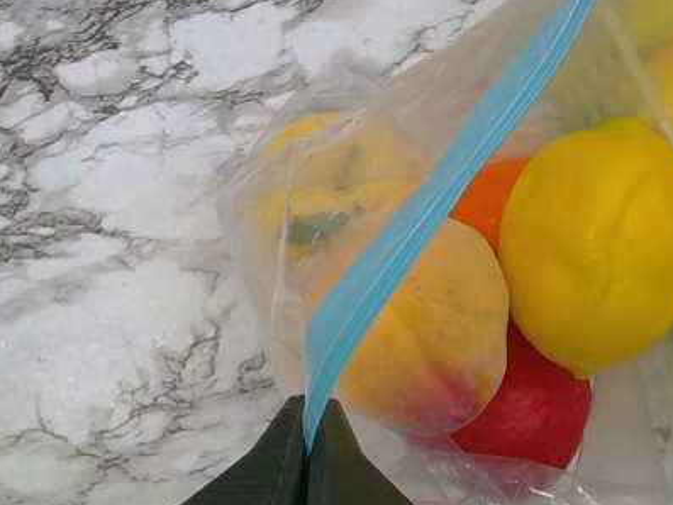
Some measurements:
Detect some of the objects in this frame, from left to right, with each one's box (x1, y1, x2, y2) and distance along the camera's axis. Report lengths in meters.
yellow toy fruit: [263, 112, 427, 190], 0.271 m
yellow toy fruit: [302, 219, 509, 434], 0.210 m
red toy fruit: [451, 324, 592, 469], 0.244 m
orange toy fruit: [451, 158, 529, 252], 0.248 m

